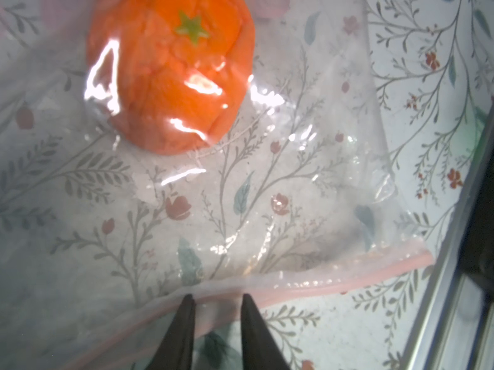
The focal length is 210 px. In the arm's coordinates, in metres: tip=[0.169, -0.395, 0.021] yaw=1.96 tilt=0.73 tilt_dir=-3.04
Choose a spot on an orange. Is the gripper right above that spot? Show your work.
Orange: pixel (173, 77)
Where the gripper would land: (212, 300)
Error right in the image ~ -0.024 m
Error up in the image ~ 0.081 m
Image right, in the arm's axes = (cos(yaw), sin(yaw)) = (cos(1.96), sin(1.96)) = (-0.379, 0.925)
Image up, in the arm's axes = (-sin(yaw), cos(yaw)) = (-0.925, -0.379)
Move = error right * image right + error up * image up = -0.024 * (-0.379, 0.925) + 0.081 * (-0.925, -0.379) = (-0.066, -0.053) m
Goal = tip + move = (0.169, -0.395) + (-0.066, -0.053) = (0.103, -0.448) m
Distance to move = sqrt((-0.066)**2 + (-0.053)**2) = 0.085 m
Lined up (within 0.02 m)? 0.085 >= 0.02, so no
